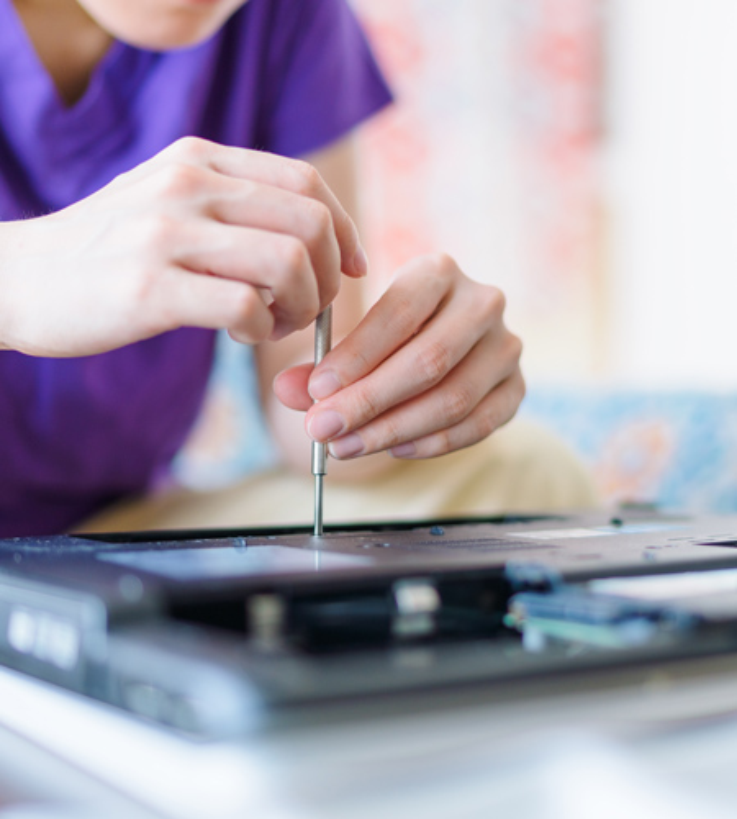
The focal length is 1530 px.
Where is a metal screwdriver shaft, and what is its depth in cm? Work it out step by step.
Position in the image: (321, 447)
Edge pixels: (316, 536), (328, 305)
Span in the image = √((328 − 316)² + (536 − 305)²) = 231 px
Actual span ≈ 9.3 cm
Distance from the camera = focal length × actual span / span in the image = 1530 × 9.3 / 231 = 61.6 cm
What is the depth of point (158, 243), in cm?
53.2
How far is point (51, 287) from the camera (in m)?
0.567
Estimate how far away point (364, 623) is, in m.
0.453
